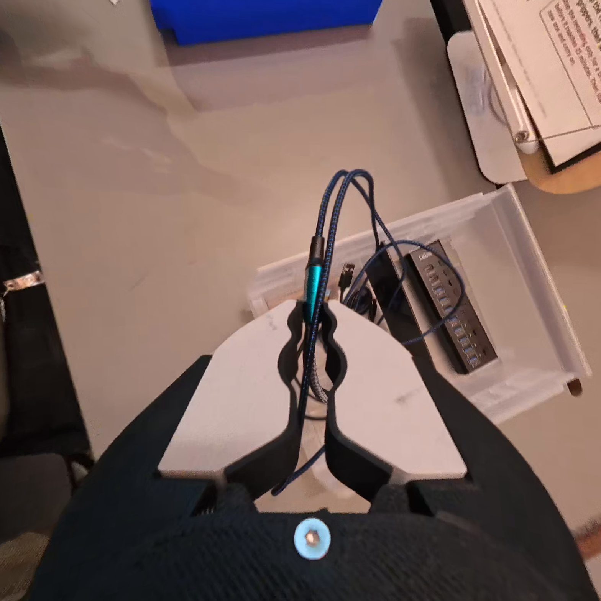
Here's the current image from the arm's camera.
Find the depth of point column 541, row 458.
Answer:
around 37.6 cm
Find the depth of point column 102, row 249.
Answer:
around 37.1 cm
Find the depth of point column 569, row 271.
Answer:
around 42.6 cm
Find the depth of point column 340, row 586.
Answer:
around 4.1 cm
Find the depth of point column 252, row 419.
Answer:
around 7.3 cm
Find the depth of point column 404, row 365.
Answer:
around 9.0 cm
